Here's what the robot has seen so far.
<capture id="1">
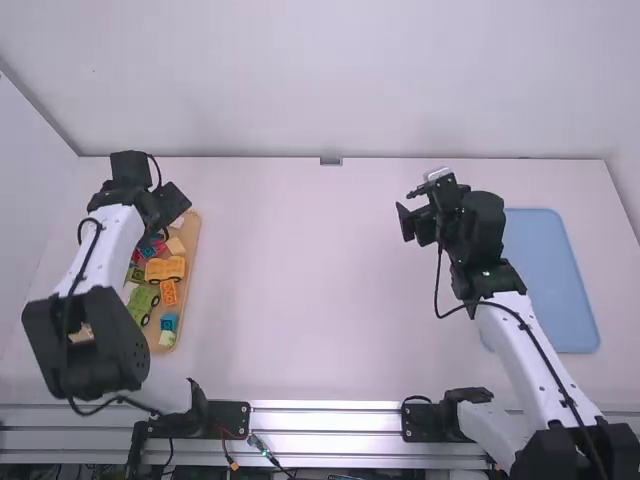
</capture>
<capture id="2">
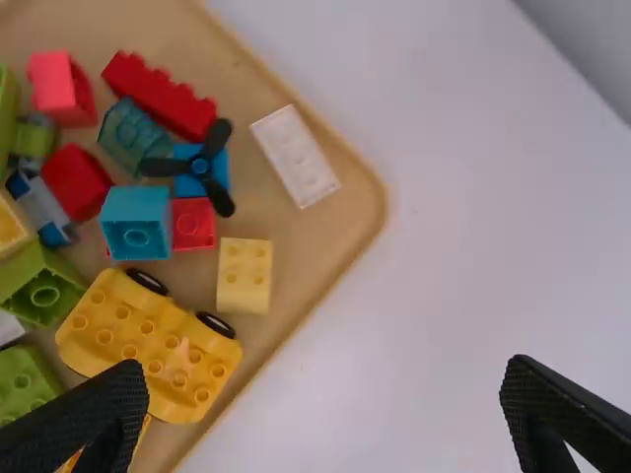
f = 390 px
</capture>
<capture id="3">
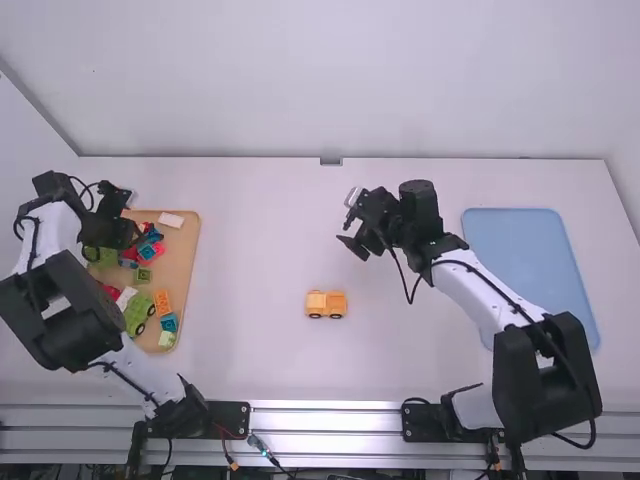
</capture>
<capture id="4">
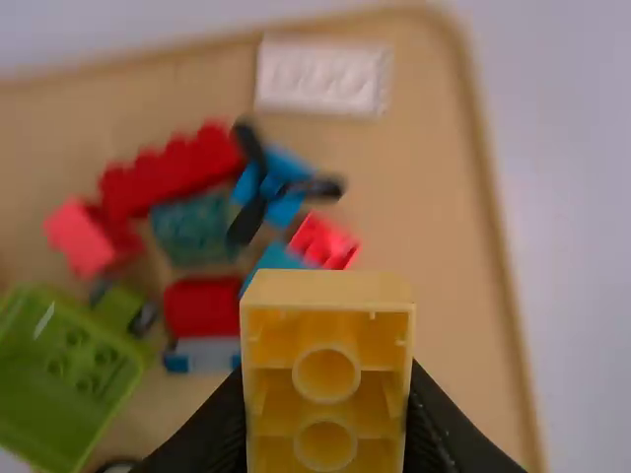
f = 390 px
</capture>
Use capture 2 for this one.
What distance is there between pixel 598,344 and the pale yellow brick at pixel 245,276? The distance is about 28.4 centimeters.
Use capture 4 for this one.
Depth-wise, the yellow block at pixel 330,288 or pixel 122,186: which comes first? The yellow block at pixel 330,288 is closer.
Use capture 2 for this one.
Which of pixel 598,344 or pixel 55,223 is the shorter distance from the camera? I'd say pixel 55,223.
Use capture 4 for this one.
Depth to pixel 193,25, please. Pixel 193,25 sits about 20.0 centimeters away.
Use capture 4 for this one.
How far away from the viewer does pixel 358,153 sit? Roughly 20.6 centimeters.
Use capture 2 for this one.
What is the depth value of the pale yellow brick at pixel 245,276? I'd say 23.5 centimeters.
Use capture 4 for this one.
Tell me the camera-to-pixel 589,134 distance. About 21.1 centimeters from the camera.
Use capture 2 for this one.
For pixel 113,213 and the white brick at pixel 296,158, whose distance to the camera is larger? My answer is the white brick at pixel 296,158.
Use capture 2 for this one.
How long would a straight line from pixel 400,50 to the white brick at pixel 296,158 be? Roughly 12.1 centimeters.
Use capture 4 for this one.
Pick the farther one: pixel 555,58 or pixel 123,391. The more distant is pixel 555,58.
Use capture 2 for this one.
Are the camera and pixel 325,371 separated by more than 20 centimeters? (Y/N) Y
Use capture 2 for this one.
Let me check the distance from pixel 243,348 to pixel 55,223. 13.4 centimeters
